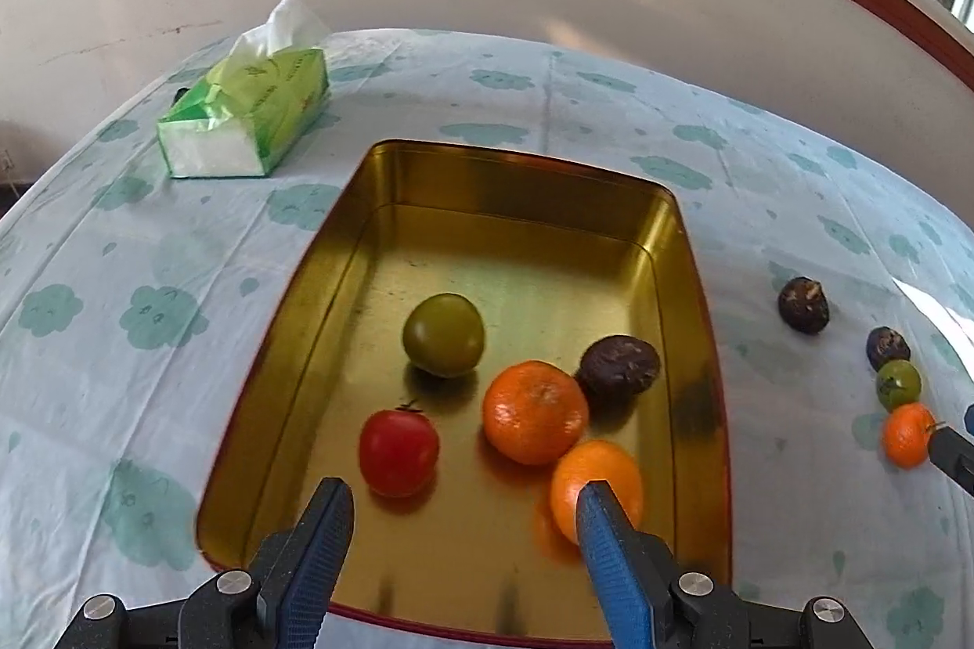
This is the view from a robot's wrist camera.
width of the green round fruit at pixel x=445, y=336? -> 35 millimeters
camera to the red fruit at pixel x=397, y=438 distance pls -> 176 millimeters
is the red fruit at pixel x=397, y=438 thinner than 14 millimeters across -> No
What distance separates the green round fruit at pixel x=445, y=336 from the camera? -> 204 millimeters
